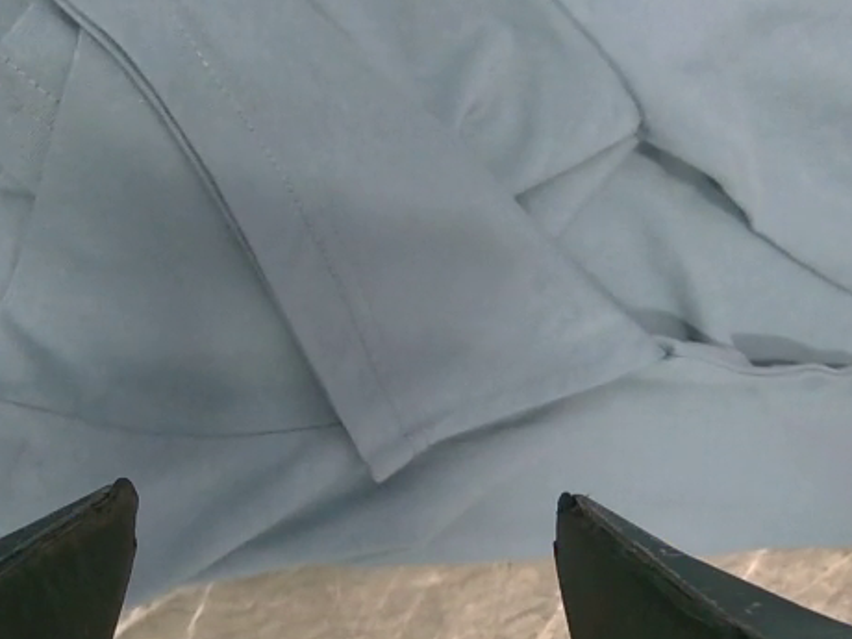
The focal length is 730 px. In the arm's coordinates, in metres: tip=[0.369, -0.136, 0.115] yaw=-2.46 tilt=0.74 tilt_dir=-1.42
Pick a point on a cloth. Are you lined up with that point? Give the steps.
Cloth: at (369, 265)
Going straight down, the gripper lands at: (231, 403)
Gap right in the picture ≈ 0.038 m
Gap up in the picture ≈ 0.044 m
Picture right, in the arm's axes = (cos(yaw), sin(yaw)) = (cos(-2.46), sin(-2.46)) = (-0.777, -0.630)
Picture up, in the arm's axes = (-sin(yaw), cos(yaw)) = (0.630, -0.777)
Move = gap right × picture right + gap up × picture up = 0.038 × (-0.777, -0.630) + 0.044 × (0.630, -0.777) = (-0.002, -0.058) m
Target = tip + move = (0.369, -0.136) + (-0.002, -0.058) = (0.367, -0.194) m
Length of the move = √((-0.002)² + (-0.058)²) = 0.058 m
Lined up (within 0.02 m)? 0.058 ≥ 0.02, so no
